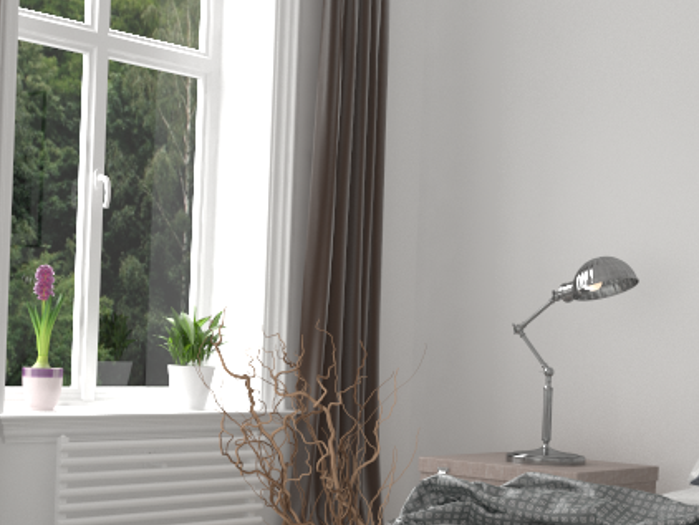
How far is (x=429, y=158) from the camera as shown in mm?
5996

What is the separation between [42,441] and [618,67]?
2475 mm

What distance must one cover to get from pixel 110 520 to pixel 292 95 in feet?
5.69

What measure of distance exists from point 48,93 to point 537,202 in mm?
1858

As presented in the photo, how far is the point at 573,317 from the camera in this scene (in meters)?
5.48

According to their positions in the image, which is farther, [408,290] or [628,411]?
[408,290]

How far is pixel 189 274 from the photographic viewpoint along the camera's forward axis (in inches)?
219

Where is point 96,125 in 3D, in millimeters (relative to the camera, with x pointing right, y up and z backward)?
(-881, 478, -5201)

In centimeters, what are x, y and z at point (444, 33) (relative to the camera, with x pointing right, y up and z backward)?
(39, 92, -598)

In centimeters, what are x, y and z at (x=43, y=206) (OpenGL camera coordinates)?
(-104, 19, -507)

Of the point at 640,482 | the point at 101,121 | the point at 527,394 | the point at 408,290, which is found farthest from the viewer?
the point at 408,290

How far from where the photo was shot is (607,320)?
5.38 metres

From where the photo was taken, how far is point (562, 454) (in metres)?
4.89

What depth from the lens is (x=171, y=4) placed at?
5509 millimetres

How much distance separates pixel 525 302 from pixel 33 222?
187 centimetres

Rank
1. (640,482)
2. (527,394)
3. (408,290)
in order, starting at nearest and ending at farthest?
(640,482) < (527,394) < (408,290)

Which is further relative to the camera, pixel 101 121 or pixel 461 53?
pixel 461 53

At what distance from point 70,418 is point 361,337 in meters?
1.35

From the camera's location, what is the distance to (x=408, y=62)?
5.98 m

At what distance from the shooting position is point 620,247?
5.37m

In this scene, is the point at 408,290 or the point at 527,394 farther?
the point at 408,290

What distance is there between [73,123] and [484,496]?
2448 millimetres
